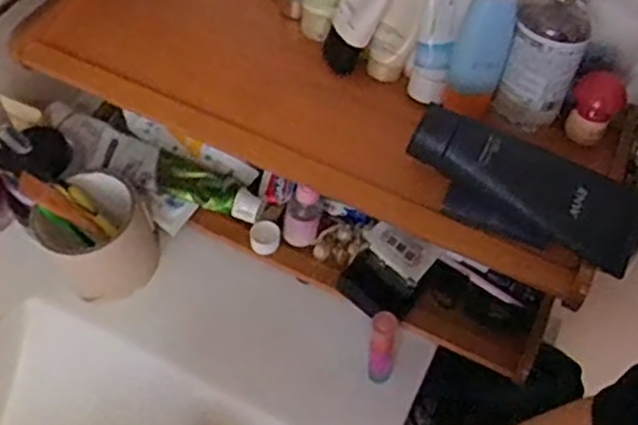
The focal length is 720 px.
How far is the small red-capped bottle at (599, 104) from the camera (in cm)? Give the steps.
Opposite edges: (617, 74), (567, 138)
Real span ≈ 6.5 cm
Span in pixels = √((617 - 567)² + (138 - 74)²) = 81 px
Depth = focal length · real span / span in pixels = 720 · 6.5 / 81 = 57.8 cm
